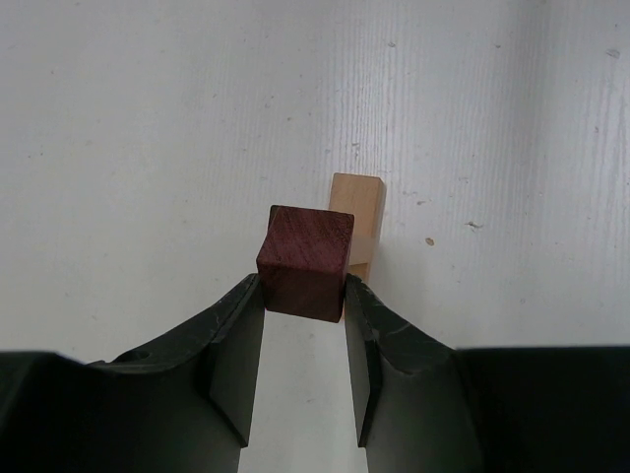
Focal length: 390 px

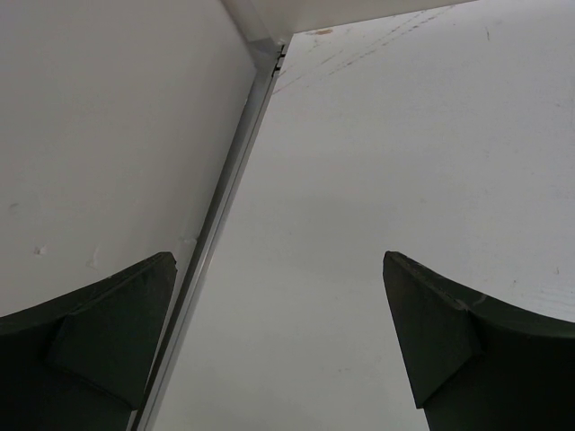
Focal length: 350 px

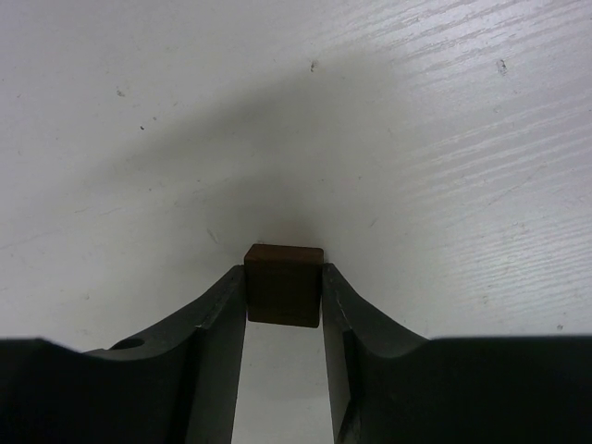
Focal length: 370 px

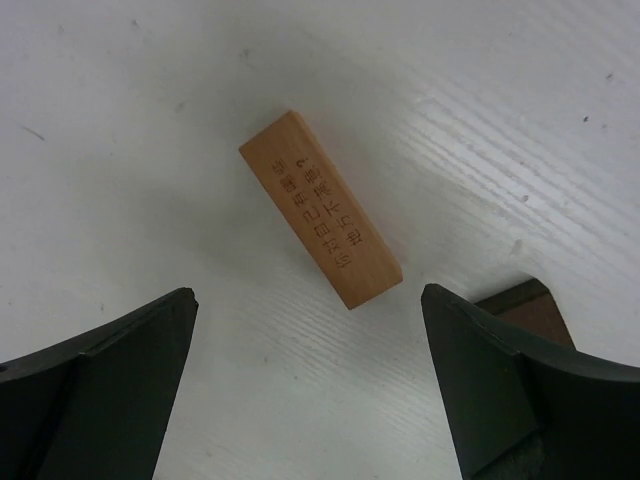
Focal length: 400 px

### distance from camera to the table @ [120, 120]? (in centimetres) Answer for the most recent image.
That's 16.0 cm.

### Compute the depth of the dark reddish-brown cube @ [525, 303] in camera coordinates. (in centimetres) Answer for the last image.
That's 14.6 cm.

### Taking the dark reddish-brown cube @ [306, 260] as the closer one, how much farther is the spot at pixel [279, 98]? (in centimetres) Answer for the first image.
Close to 14.2 cm.

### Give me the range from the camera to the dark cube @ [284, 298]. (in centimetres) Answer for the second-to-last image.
14.4 cm or so.

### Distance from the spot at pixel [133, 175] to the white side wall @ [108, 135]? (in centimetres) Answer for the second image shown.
I'd say 5.8 cm.

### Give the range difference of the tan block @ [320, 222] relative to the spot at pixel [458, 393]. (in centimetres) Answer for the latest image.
3.8 cm farther.

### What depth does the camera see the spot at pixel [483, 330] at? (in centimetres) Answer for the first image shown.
22.7 cm, roughly.

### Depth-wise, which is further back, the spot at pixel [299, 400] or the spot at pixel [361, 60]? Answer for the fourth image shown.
The spot at pixel [299, 400] is the farther one.

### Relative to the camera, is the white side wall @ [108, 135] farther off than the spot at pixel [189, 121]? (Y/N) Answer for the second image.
N

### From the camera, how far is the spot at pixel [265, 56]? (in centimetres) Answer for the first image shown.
Close to 27.3 cm.

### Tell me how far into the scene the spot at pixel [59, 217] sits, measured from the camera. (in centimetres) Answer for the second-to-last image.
The spot at pixel [59, 217] sits about 16.6 cm away.

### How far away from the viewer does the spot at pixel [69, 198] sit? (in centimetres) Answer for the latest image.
17.2 cm or so.

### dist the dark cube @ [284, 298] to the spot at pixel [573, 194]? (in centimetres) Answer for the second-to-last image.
roughly 11.1 cm

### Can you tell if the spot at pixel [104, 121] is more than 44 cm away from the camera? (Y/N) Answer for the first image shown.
N

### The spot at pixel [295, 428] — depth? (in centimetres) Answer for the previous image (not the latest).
Close to 18.7 cm.

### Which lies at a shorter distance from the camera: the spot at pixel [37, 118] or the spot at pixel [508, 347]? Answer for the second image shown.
The closer one is the spot at pixel [508, 347].

